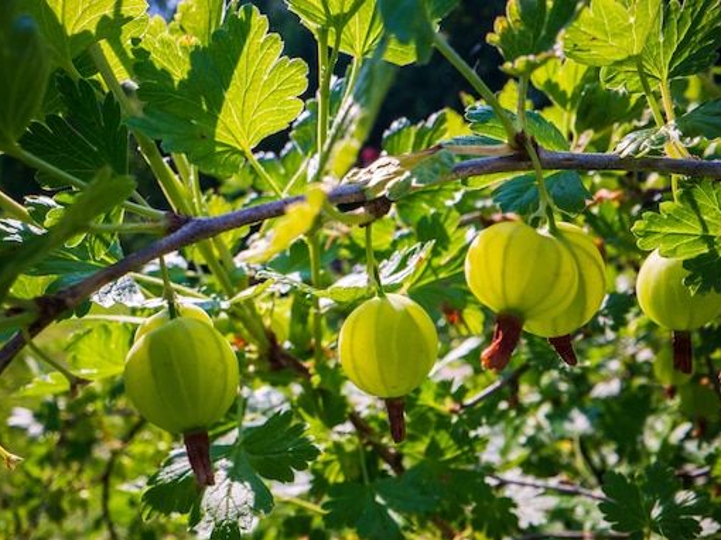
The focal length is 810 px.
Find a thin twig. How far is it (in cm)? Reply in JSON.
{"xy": [550, 486], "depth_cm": 23.8}
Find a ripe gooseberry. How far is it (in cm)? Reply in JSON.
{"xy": [183, 382], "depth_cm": 12.4}
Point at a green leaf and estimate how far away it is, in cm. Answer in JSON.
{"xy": [65, 225], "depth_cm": 10.7}
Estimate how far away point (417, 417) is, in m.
0.21
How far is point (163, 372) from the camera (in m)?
0.12
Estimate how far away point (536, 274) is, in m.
0.12
